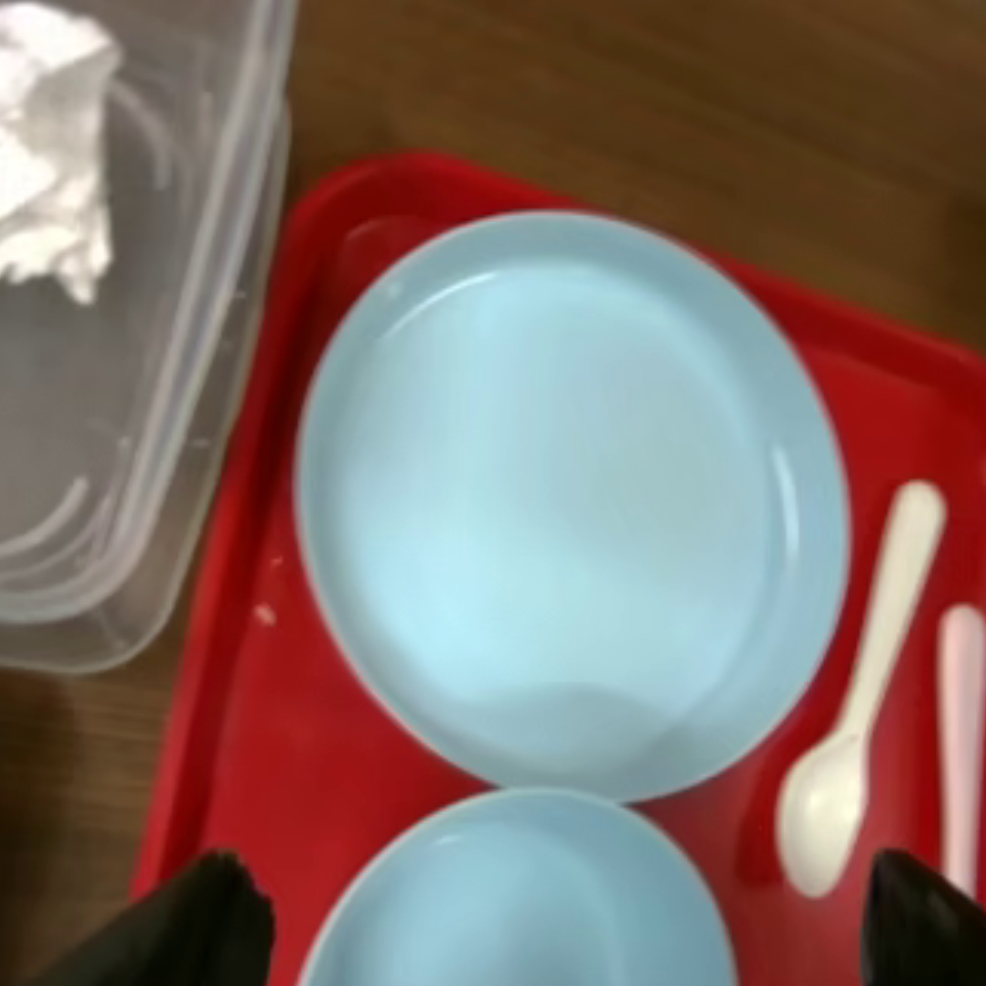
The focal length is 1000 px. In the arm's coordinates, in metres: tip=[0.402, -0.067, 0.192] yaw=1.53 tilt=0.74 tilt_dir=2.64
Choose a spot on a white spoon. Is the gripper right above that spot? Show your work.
White spoon: at (821, 806)
Spot straight below the gripper: (290, 796)
Error right in the picture ≈ 0.172 m
Error up in the picture ≈ -0.005 m
Picture right, in the arm's axes = (cos(yaw), sin(yaw)) = (cos(1.53), sin(1.53)) = (0.041, 0.999)
Picture up, in the arm's axes = (-sin(yaw), cos(yaw)) = (-0.999, 0.041)
Move = error right × picture right + error up × picture up = 0.172 × (0.041, 0.999) + (-0.005) × (-0.999, 0.041) = (0.012, 0.172) m
Goal = tip + move = (0.402, -0.067) + (0.012, 0.172) = (0.414, 0.105) m
Distance to move = √(0.012² + 0.172²) = 0.172 m
Lined up (within 0.02 m)? 0.172 ≥ 0.02, so no
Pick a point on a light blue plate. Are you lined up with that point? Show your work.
Light blue plate: at (520, 962)
Spot straight below the gripper: (290, 796)
Error right in the picture ≈ 0.067 m
Error up in the picture ≈ -0.047 m
Picture right, in the arm's axes = (cos(yaw), sin(yaw)) = (cos(1.53), sin(1.53)) = (0.041, 0.999)
Picture up, in the arm's axes = (-sin(yaw), cos(yaw)) = (-0.999, 0.041)
Move = error right × picture right + error up × picture up = 0.067 × (0.041, 0.999) + (-0.047) × (-0.999, 0.041) = (0.050, 0.065) m
Goal = tip + move = (0.402, -0.067) + (0.050, 0.065) = (0.452, -0.002) m
Distance to move = √(0.050² + 0.065²) = 0.082 m
Lined up (within 0.02 m)? 0.082 ≥ 0.02, so no
